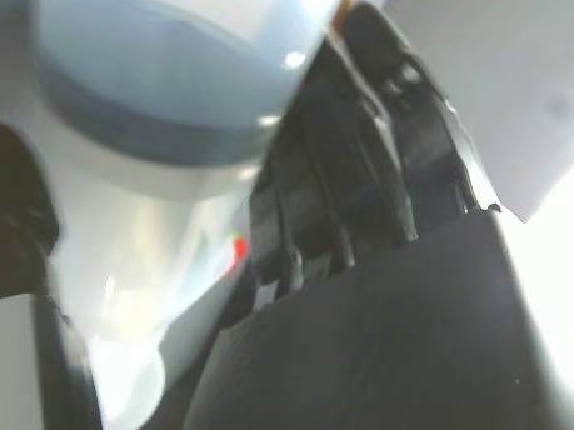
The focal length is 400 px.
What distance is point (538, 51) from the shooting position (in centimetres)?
44.6

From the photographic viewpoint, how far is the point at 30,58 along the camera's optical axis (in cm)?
11.5

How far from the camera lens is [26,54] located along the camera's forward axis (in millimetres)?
114

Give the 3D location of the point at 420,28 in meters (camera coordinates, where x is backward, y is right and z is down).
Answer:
(-0.477, 0.164, -0.229)

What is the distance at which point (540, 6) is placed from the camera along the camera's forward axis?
0.422 m

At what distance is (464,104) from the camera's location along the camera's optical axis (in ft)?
1.668

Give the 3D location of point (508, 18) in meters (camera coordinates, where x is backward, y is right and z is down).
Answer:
(-0.440, 0.254, -0.227)

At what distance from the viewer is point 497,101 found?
1.617 ft

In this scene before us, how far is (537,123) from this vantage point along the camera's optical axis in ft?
1.606

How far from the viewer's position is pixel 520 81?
0.471 m

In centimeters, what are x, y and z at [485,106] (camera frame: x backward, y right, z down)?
(-50.1, 25.6, -13.9)

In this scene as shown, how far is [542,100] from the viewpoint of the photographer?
0.474 m
